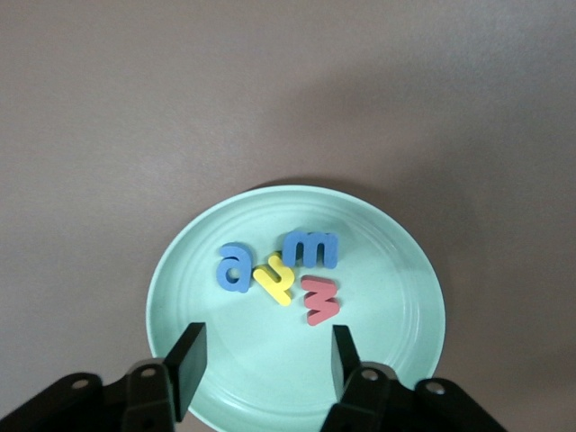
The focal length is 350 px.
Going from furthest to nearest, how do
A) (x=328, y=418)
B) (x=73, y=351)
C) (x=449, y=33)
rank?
(x=73, y=351), (x=449, y=33), (x=328, y=418)

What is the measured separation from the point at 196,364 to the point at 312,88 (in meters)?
0.17

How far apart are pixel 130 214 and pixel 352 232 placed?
0.506ft

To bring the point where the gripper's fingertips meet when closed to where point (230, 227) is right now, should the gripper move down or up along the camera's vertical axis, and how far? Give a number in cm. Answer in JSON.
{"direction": "up", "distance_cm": 5.7}

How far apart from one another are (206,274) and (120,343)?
0.313 ft

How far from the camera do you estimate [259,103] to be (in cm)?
22.3

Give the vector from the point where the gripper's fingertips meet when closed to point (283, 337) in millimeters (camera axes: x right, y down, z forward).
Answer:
(5, 25, 94)

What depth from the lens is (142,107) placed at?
0.743ft

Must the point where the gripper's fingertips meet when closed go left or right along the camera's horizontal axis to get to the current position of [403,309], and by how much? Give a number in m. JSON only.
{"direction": "right", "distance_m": 0.089}

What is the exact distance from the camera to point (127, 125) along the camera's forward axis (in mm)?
229

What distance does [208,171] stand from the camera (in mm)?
235

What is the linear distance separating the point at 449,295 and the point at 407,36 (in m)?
0.18

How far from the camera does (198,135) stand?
0.23 metres

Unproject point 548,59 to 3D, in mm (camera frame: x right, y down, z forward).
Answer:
(157, -97, 210)

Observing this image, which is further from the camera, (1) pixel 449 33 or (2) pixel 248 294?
(2) pixel 248 294

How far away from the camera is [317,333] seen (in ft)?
0.84

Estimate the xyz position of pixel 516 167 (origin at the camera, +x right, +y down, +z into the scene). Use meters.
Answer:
(0.147, -0.034, 0.226)

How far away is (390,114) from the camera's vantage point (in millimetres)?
222

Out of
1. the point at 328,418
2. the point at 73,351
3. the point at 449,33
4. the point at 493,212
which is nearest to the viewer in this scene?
the point at 328,418

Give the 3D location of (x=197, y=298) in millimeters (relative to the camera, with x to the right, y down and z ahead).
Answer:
(-67, 57, 252)

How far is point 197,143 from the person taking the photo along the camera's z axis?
23.1 cm

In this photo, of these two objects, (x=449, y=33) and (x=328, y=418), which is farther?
(x=449, y=33)

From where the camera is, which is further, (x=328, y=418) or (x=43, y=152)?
(x=43, y=152)

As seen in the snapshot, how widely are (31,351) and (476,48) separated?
0.39 meters

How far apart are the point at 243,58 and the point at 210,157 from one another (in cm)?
6.6

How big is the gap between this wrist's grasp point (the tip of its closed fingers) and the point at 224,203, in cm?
9.3

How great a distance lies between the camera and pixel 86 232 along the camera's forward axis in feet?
0.82
